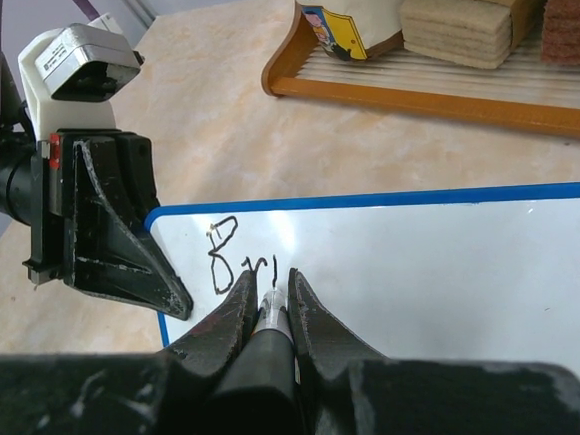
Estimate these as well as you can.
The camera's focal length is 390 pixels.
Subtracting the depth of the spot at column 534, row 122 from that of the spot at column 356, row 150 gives eight centimetres.
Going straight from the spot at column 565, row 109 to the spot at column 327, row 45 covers twenty-four centimetres.
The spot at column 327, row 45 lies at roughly forty-four centimetres from the camera.
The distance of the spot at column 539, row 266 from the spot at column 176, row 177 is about forty-three centimetres.
